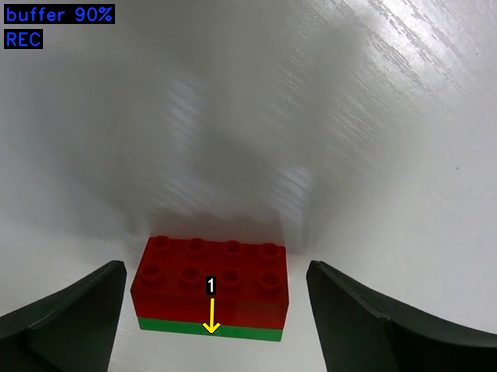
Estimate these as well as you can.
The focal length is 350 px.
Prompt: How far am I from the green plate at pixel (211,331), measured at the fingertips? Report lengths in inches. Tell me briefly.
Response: About 1.1 inches from the green plate at pixel (211,331).

